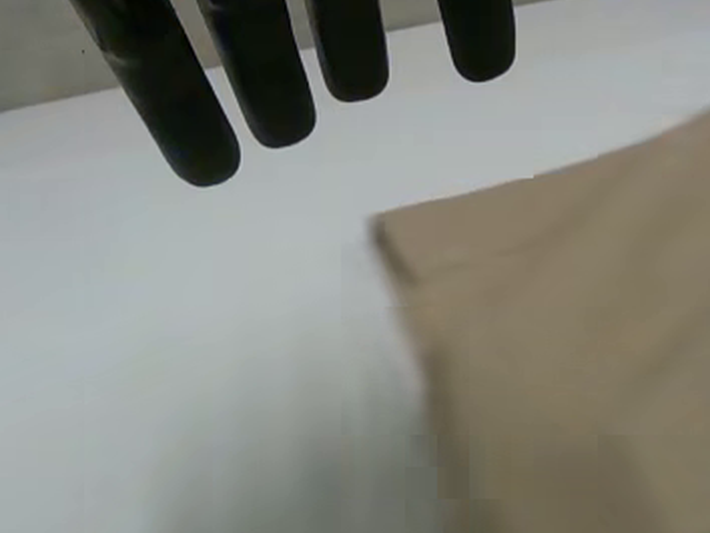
Query: Give an estimate of the distance between pixel (662, 519) and pixel (259, 529). I need it in m. Digits only.
Result: 0.124
Query: Find the real distance, not the image one, between pixel (474, 421) and pixel (636, 225). I need it in m. Digits only.
Result: 0.140
Query: what is distance of pixel (259, 529) to the camera
I need it in m. Digits only.
Result: 0.254
